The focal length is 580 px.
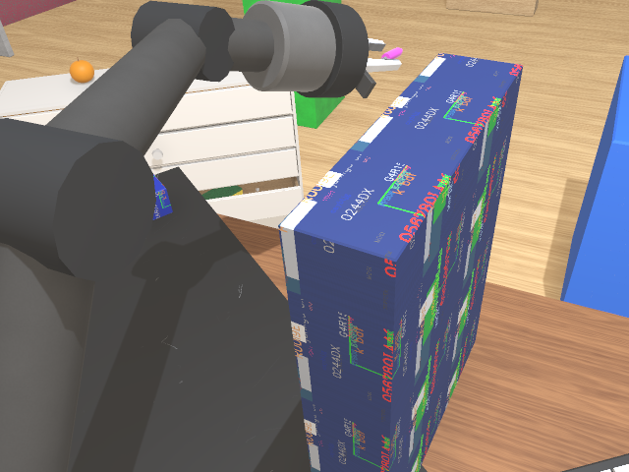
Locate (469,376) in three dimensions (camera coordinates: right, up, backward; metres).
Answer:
(0.137, -0.124, -0.508)

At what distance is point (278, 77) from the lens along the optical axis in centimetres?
47.6

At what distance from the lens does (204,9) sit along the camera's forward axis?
1.361 ft

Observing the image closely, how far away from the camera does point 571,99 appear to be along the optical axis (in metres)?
2.335

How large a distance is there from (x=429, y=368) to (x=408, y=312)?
0.352 feet

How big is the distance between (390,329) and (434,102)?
145mm

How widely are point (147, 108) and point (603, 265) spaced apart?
1.167m

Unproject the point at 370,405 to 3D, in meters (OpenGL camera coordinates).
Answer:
(0.029, -0.090, -0.304)

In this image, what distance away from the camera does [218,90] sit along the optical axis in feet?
4.779

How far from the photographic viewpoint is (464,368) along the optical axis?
0.515m

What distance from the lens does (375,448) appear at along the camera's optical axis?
1.075 feet

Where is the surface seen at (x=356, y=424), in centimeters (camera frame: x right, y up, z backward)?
(2.3, -10.6, -32.2)

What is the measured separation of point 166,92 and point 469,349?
0.345 m

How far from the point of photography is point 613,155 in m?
1.066

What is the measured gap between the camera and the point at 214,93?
1.459 metres

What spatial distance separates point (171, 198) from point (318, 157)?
4.589 ft

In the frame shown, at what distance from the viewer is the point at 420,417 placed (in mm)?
381

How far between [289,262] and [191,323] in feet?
1.116
